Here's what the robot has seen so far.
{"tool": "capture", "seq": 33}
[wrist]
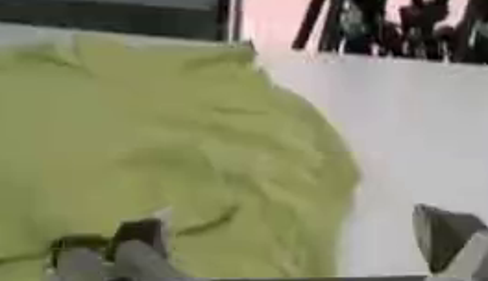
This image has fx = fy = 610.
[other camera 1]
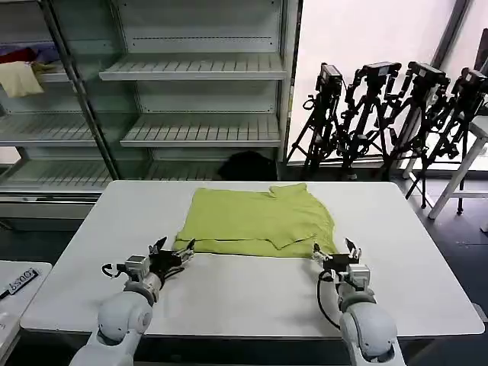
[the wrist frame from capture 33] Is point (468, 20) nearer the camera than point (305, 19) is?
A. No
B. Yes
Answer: B.
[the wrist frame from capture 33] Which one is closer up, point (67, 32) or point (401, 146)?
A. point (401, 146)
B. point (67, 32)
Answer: A.
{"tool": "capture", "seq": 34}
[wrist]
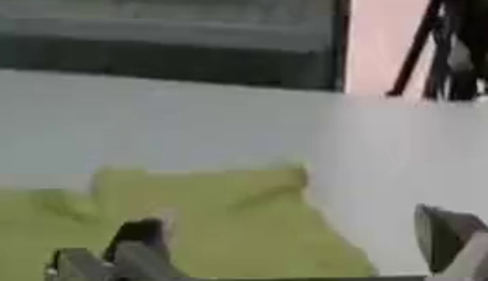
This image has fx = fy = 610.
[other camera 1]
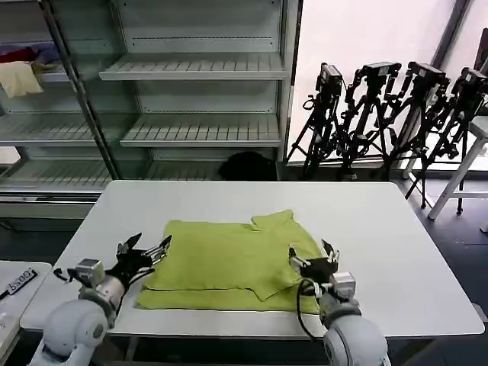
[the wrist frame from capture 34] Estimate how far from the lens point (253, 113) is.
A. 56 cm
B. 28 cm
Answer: A.
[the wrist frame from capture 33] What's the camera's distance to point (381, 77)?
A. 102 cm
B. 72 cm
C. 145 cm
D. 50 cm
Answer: D.
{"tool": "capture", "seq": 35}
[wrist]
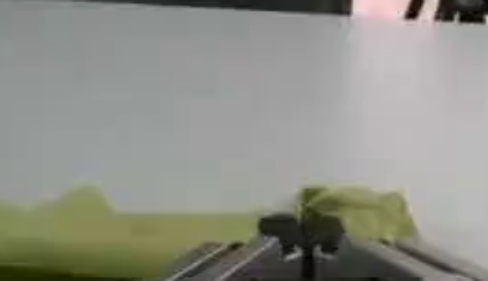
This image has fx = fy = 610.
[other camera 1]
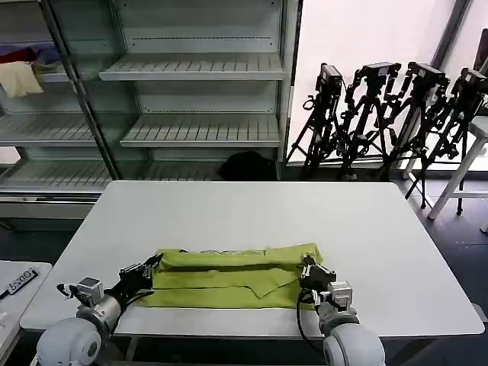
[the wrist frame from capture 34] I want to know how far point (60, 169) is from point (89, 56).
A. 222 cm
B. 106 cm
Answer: B.
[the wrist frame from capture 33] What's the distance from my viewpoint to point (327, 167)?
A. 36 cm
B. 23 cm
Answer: A.
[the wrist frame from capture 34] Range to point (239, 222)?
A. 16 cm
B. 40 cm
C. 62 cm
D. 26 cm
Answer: B.
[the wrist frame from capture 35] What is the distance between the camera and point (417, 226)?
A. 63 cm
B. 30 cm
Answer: B.
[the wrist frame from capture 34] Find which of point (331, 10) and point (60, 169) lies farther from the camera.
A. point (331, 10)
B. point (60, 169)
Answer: A.
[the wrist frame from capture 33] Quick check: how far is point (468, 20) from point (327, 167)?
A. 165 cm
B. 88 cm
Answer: B.
